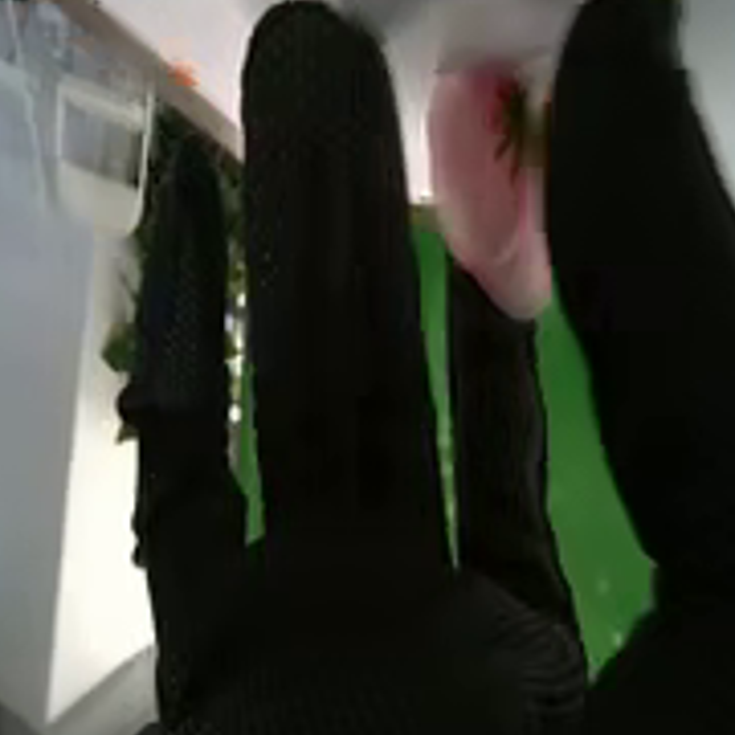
**How far back from the lens is pixel x=14, y=369 in m? No need to be exact.**
Maybe 2.7m.

**How far does pixel x=26, y=226 sit from pixel x=14, y=369 in m? No need to be exact.**
0.5m or so.

**Q: distance between pixel x=124, y=112 and pixel x=6, y=541 in m? No need to be exact.**
roughly 1.6m

**what is distance of pixel x=124, y=112 to the camera
Measure in m. No need to be exact.**
Close to 2.4m.

**Need depth of pixel x=26, y=226 from the camera. Measure in m. No need to be exact.**
Estimated at 2.6m.

**Work out how far pixel x=18, y=304 is from pixel x=63, y=332. Measure in m. No need to be exact.**
0.3m or so.

**What's the z-distance of pixel x=67, y=728 from the camera in m? No need to be exact.**
2.8m or so.

